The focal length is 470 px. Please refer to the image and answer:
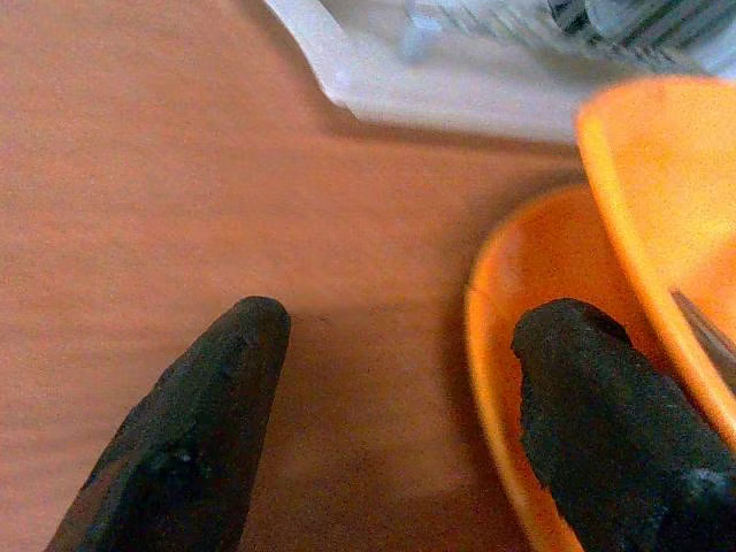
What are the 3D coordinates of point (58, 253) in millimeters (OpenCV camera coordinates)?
(-72, -4, 108)

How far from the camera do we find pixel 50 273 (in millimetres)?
105

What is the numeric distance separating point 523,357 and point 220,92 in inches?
5.15

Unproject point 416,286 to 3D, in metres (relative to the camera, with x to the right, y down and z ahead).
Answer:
(0.015, 0.005, 0.136)

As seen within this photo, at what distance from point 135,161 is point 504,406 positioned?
0.12 m

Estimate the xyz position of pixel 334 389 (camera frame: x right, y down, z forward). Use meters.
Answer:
(-0.008, 0.028, 0.108)

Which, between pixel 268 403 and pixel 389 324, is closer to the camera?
pixel 268 403

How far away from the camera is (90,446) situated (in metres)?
0.09

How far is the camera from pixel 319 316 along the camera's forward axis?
119 millimetres

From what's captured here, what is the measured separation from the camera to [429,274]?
0.14 meters

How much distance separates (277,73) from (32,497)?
149 mm

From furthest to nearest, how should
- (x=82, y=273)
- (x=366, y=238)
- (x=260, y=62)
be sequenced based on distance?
(x=260, y=62) > (x=366, y=238) > (x=82, y=273)

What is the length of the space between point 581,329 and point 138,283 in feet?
0.32

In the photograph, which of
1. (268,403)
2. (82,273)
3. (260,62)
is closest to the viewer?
(268,403)

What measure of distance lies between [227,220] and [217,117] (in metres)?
0.04

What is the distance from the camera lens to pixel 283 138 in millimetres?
156

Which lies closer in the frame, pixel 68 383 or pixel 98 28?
pixel 68 383

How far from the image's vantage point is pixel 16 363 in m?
0.09

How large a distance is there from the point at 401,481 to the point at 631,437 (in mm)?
55

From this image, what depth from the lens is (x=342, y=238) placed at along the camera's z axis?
0.460ft

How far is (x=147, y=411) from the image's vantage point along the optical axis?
0.211 feet

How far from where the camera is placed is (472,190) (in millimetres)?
172

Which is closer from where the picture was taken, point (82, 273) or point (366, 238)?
point (82, 273)
